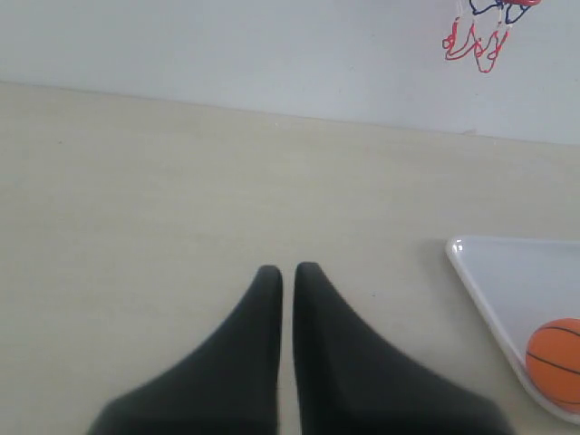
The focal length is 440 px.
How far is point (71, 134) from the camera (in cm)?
54.8
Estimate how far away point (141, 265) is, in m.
0.381
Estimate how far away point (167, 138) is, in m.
0.576
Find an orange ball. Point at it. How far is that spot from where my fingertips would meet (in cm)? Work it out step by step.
Where the fingertips would meet: pixel (294, 316), depth ≈ 12.0 cm
Orange ball: pixel (555, 362), depth ≈ 30.4 cm
Forward = object depth - fingertip depth = 30.4 - 12.0 = 18.4 cm
Right of the fingertips ≈ 17.8 cm
Down from the fingertips ≈ 7.9 cm
Total distance = √(forward² + right² + down²) = √(18.4² + 17.8² + 7.9²) = 26.8 cm
